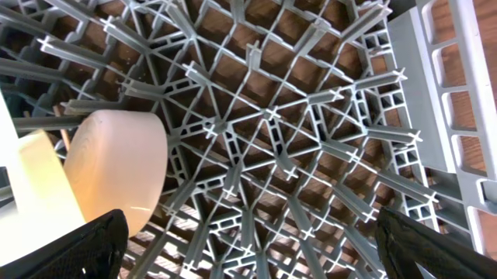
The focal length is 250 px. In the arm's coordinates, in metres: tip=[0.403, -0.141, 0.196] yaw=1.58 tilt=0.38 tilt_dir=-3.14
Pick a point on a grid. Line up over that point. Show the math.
Grid: at (272, 116)
Going straight down, the gripper lands at: (246, 160)
Gap right in the picture ≈ 0.028 m
Gap up in the picture ≈ 0.050 m
Picture right, in the arm's axes = (cos(yaw), sin(yaw)) = (cos(1.58), sin(1.58)) = (-0.009, 1.000)
Picture up, in the arm's axes = (-sin(yaw), cos(yaw)) = (-1.000, -0.009)
Move = gap right × picture right + gap up × picture up = 0.028 × (-0.009, 1.000) + 0.050 × (-1.000, -0.009) = (-0.050, 0.028) m
Target = tip + move = (0.403, -0.141) + (-0.050, 0.028) = (0.353, -0.113) m
Distance to move = √((-0.050)² + 0.028²) = 0.057 m
Already lined up (within 0.02 m)? 0.057 ≥ 0.02, so no
